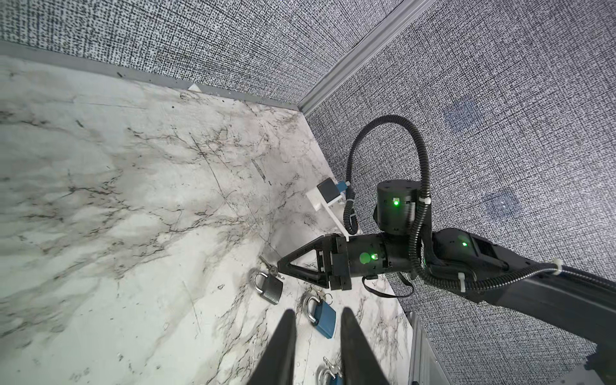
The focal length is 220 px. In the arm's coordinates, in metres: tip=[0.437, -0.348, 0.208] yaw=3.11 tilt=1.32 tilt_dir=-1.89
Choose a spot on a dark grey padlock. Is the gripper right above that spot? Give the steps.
Dark grey padlock: at (270, 292)
Spot straight below the gripper: (315, 322)
Offset right in the picture ~ 0.112 m, ignoring height (the point only appears left of the landing spot because of the viewpoint)
Offset up in the picture ~ 0.085 m
Picture right, in the arm's axes = (cos(yaw), sin(yaw)) = (cos(3.11), sin(3.11)) = (-1.000, 0.032)
Picture up, in the arm's axes = (-sin(yaw), cos(yaw)) = (-0.032, -1.000)
Move = offset right * picture right + offset up * picture up = 0.112 * (-1.000, 0.032) + 0.085 * (-0.032, -1.000) = (-0.115, -0.081) m
New position = tip + move = (0.437, -0.348) + (-0.115, -0.081) = (0.322, -0.429) m
Length of the move = sqrt((-0.115)**2 + (-0.081)**2) = 0.141 m
Lined up (within 0.02 m)? 0.141 >= 0.02, so no
